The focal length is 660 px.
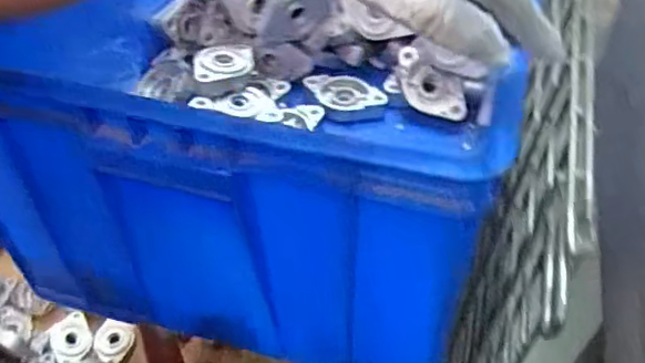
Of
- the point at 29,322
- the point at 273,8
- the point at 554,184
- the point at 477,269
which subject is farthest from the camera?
the point at 29,322

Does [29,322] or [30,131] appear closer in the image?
[30,131]

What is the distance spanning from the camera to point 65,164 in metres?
0.462

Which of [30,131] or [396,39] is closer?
[30,131]

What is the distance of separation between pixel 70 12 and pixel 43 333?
1.941 feet

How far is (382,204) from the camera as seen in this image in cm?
39.1

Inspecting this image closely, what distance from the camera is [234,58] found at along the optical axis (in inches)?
30.04

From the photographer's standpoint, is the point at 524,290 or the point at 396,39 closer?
the point at 524,290

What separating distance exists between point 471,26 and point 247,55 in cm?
47.9

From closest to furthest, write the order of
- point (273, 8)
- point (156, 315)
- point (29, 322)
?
point (156, 315) → point (273, 8) → point (29, 322)

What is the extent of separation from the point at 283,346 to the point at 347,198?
0.720 feet

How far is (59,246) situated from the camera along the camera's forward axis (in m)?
0.563

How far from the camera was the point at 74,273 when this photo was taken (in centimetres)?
59.2

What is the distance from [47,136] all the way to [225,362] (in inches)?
29.41

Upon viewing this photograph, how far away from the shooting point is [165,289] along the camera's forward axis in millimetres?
562

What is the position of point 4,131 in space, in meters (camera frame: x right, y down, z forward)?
(-0.217, -0.034, 0.453)

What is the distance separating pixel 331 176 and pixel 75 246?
0.280 metres

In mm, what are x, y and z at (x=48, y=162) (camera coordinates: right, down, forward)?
(-194, -14, 470)

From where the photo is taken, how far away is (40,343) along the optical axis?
1089mm

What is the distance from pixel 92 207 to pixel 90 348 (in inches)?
26.90

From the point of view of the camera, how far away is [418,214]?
39.1cm

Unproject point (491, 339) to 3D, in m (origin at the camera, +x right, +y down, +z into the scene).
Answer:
(0.117, 0.110, 0.461)

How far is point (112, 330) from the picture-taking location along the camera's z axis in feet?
3.644
